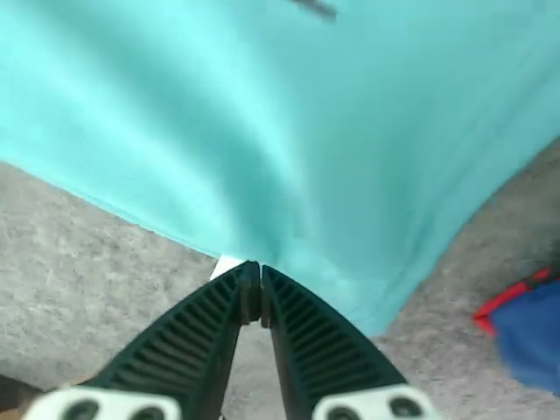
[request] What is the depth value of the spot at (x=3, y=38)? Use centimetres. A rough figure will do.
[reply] 11 centimetres.
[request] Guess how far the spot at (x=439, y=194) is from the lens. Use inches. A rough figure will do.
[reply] 5 inches.
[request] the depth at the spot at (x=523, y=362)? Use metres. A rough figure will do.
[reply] 0.14 metres.
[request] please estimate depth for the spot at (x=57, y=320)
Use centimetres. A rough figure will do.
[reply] 20 centimetres.
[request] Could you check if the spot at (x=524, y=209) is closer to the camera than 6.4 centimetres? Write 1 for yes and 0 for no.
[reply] 0
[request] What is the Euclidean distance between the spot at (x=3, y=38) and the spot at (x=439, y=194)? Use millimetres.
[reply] 139 millimetres.
